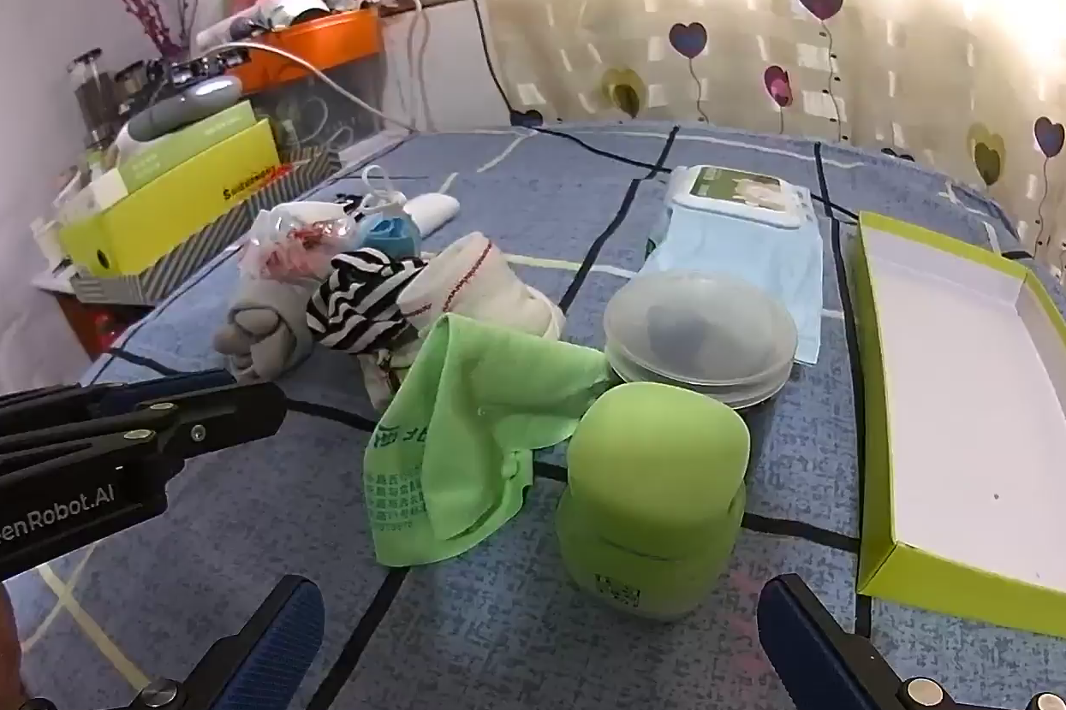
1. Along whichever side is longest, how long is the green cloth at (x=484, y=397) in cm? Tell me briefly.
About 9 cm.
